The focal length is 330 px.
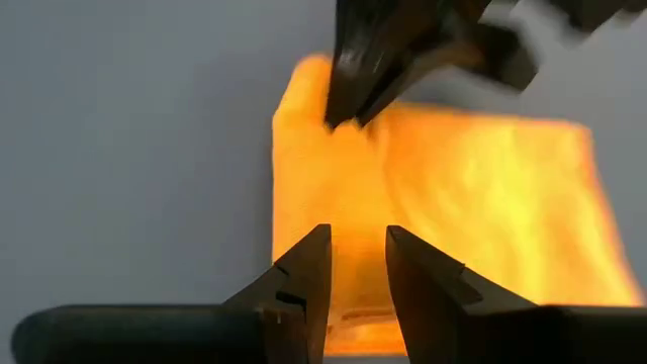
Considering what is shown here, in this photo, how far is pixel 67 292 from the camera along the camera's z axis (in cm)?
14.2

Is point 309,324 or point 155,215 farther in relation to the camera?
point 155,215

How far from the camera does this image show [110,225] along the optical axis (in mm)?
164

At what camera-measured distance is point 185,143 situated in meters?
0.204

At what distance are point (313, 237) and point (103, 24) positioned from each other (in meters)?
0.271

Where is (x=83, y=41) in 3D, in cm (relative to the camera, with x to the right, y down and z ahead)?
(-17.7, -10.4, 23.7)

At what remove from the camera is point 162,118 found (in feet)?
0.691

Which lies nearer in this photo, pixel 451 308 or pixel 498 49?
pixel 451 308

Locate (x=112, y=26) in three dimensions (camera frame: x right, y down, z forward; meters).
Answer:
(-0.166, -0.123, 0.253)

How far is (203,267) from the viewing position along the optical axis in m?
0.161

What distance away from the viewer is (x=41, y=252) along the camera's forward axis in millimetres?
150

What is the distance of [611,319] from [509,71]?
187 millimetres

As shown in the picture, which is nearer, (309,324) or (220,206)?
(309,324)

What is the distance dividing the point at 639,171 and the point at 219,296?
1.037 feet

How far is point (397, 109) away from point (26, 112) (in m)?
0.225

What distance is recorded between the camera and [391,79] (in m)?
0.164

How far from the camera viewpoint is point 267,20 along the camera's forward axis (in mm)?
303

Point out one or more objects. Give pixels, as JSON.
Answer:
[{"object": "towel", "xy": [475, 192]}]
